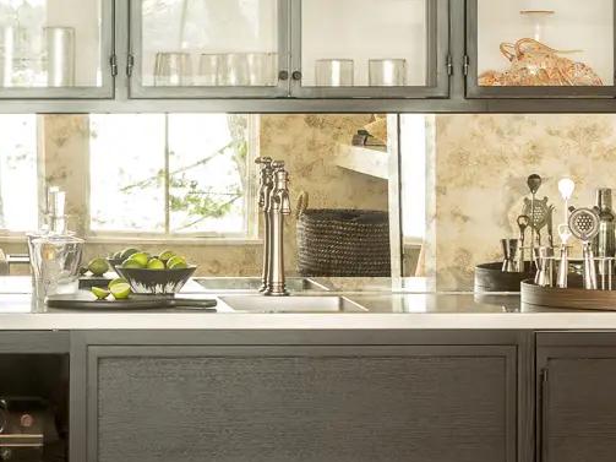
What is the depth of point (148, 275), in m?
4.65
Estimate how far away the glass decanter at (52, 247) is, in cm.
474.6
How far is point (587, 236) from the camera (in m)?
4.96
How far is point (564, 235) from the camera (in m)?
4.76
